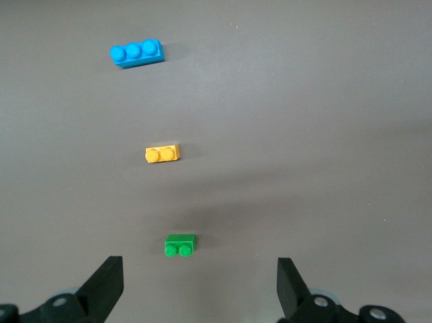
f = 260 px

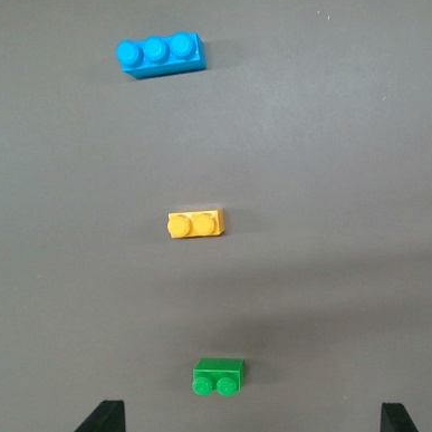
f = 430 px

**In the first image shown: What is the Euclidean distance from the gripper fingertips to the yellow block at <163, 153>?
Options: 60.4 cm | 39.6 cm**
39.6 cm

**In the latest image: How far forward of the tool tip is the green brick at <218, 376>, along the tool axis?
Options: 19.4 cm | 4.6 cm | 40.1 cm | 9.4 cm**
40.1 cm

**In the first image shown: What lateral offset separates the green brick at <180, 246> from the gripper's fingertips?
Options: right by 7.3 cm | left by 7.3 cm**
left by 7.3 cm

